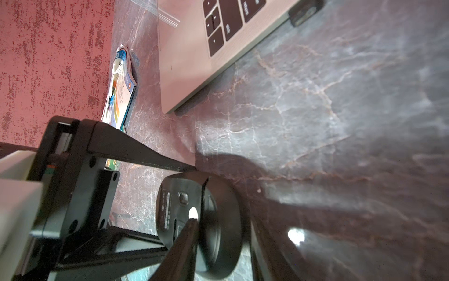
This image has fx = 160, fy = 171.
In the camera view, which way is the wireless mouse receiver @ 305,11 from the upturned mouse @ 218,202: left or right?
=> right
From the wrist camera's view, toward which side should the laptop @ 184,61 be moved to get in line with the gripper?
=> right
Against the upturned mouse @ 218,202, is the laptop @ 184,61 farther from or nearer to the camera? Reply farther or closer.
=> farther
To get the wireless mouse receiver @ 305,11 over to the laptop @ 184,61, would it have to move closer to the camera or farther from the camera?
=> farther
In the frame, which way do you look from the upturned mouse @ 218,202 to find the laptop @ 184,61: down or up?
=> up
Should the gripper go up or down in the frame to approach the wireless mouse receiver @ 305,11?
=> up
